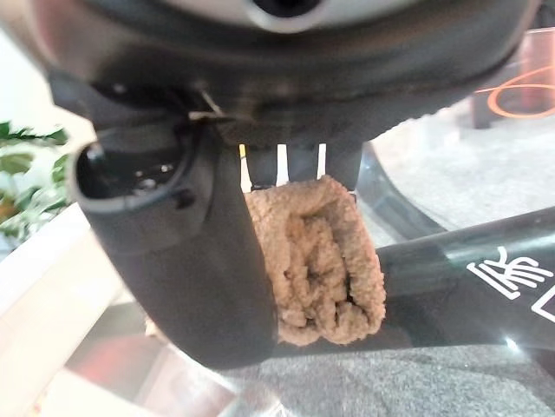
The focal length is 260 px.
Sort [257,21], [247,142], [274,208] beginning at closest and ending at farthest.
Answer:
[257,21] → [247,142] → [274,208]

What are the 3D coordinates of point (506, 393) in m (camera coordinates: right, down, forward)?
(0.131, 0.100, 0.146)

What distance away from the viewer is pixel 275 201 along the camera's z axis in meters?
0.090

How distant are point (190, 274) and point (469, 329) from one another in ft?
0.496

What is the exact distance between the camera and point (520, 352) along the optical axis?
0.124 metres

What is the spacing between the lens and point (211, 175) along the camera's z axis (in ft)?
0.183

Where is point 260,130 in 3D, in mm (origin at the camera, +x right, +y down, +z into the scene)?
(-4, -20, 60)

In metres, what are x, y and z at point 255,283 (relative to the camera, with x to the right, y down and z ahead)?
(-0.006, 0.018, 0.072)

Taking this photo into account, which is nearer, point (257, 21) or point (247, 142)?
point (257, 21)

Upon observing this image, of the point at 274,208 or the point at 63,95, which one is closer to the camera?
the point at 63,95

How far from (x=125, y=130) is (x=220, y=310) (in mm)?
48

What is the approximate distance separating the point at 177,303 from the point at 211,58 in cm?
5.5

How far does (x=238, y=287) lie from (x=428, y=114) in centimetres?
6.0

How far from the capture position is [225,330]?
7.4 centimetres

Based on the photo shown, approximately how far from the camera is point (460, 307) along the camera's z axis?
0.139 m

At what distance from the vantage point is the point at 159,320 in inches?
2.69

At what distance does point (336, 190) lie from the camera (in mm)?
94

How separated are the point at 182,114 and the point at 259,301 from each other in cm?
5.2

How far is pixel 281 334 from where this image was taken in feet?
0.285

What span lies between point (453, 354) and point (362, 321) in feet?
0.385

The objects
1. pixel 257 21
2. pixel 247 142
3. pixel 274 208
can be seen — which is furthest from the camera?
pixel 274 208

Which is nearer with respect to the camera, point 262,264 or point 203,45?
point 203,45

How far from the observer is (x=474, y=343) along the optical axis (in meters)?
0.138
